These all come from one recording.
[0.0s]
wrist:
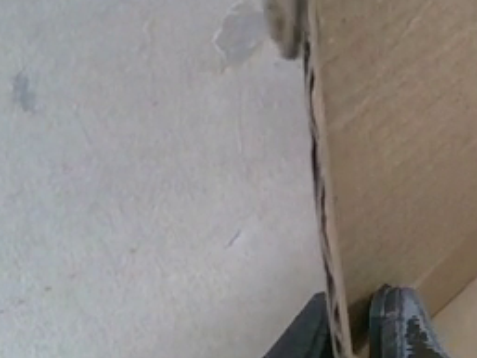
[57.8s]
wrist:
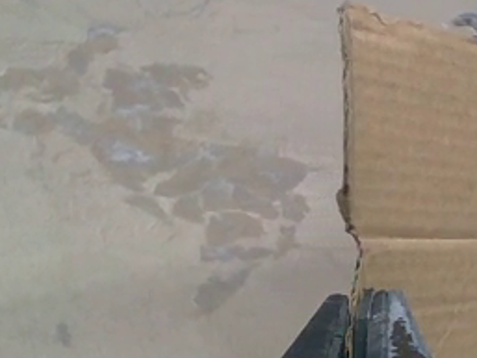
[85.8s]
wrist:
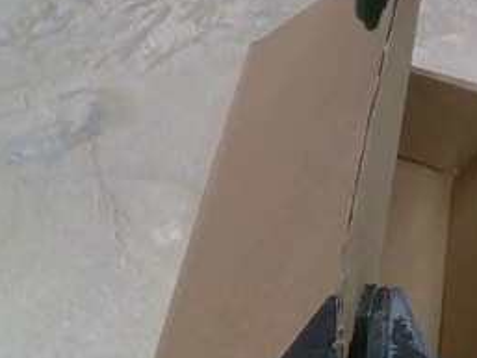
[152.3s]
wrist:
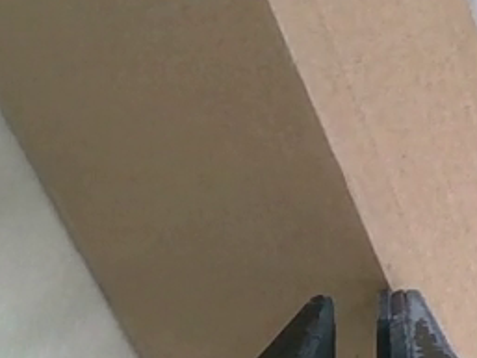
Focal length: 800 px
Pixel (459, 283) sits 0.160 m from the camera.
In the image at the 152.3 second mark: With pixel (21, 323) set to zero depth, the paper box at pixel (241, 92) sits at -0.056 m.
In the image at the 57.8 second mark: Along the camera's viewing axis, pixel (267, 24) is 0.519 m out.
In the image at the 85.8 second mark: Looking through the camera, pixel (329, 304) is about 0.132 m away.
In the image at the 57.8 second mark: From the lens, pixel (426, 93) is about 0.176 m away.
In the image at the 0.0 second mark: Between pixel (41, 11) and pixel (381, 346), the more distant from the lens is pixel (41, 11).
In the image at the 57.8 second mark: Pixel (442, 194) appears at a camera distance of 0.179 m.
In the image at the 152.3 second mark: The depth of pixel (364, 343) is 0.156 m.
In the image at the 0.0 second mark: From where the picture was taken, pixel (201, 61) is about 0.227 m away.
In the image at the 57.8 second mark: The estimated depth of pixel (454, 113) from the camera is 0.182 m.
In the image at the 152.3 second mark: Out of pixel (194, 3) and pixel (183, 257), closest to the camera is pixel (194, 3).
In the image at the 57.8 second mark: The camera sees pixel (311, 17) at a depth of 0.542 m.
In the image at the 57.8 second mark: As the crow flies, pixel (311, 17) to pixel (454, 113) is 0.372 m.
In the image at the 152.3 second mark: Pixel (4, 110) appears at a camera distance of 0.203 m.
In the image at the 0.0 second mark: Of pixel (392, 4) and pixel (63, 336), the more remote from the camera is pixel (63, 336).
